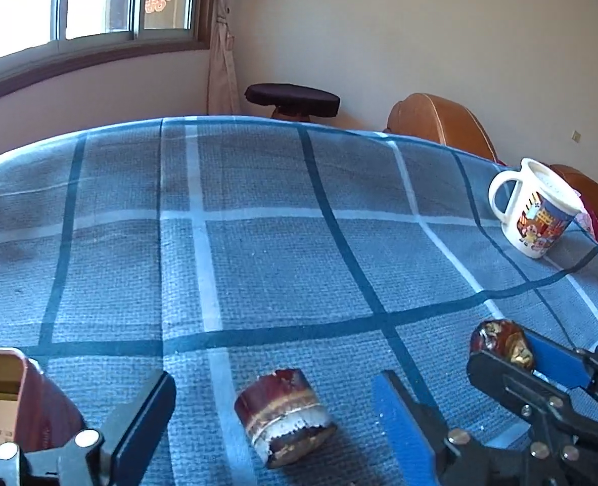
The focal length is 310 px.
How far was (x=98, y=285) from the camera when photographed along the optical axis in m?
0.162

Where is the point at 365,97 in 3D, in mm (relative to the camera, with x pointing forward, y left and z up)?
(2112, -510, 1107)

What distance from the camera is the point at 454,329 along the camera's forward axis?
18.7cm

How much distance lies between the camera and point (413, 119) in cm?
138.1

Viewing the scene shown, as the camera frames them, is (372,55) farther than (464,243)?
Yes

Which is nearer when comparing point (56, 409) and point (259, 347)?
point (56, 409)

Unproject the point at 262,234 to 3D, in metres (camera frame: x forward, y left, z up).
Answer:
(0.221, 0.026, 0.006)

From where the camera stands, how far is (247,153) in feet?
0.844

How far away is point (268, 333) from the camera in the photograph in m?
0.160

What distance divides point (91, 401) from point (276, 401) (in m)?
0.093

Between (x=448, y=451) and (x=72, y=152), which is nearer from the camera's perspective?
(x=448, y=451)

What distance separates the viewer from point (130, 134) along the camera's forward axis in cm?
23.2

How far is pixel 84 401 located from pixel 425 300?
22.0 centimetres

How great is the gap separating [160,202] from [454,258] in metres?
0.251

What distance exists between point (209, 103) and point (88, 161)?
2.122 meters

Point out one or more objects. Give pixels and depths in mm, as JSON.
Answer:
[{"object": "dark stool", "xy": [292, 99], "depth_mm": 1735}]

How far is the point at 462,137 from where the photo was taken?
1075 millimetres

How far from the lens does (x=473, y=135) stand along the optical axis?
1.079 metres
